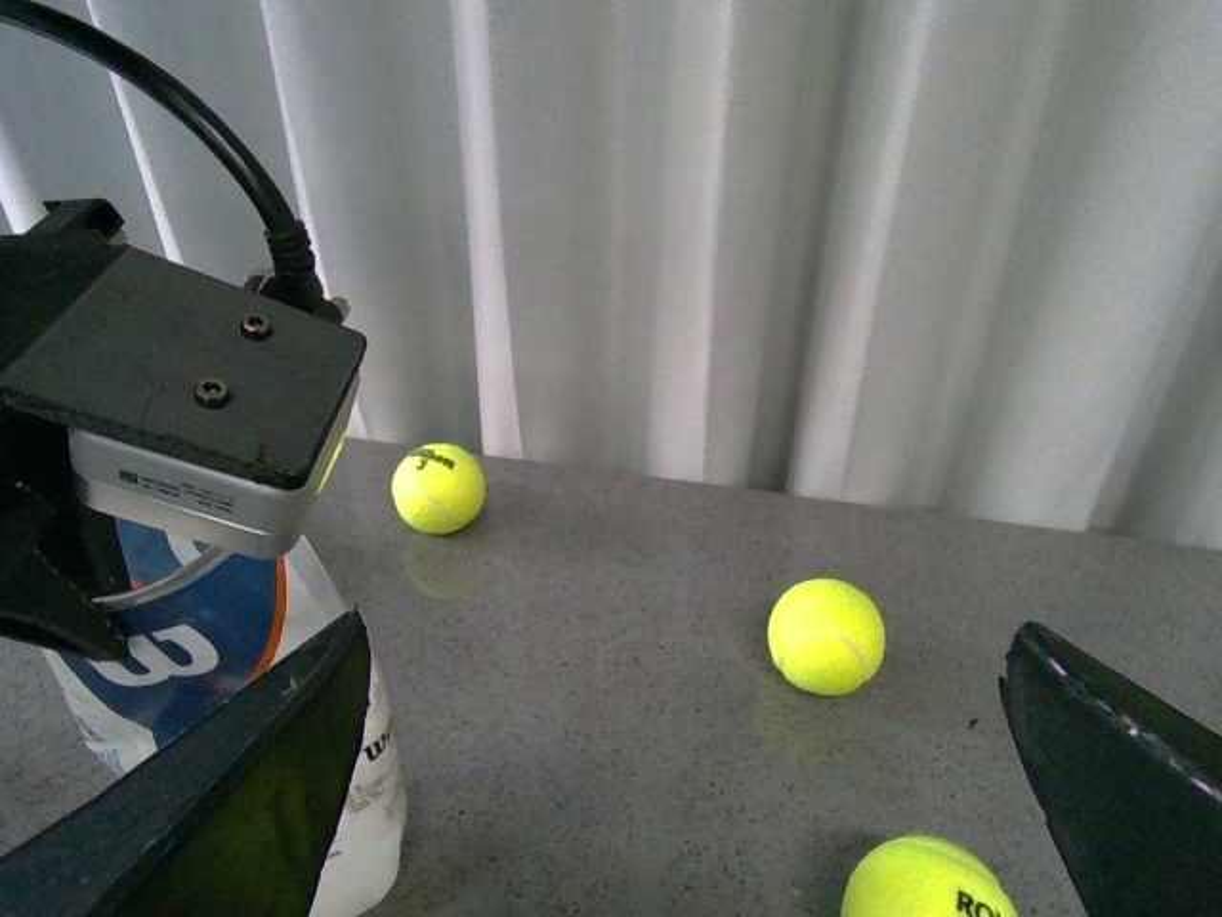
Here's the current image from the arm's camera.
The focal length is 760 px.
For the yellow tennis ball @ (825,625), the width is seven centimetres.
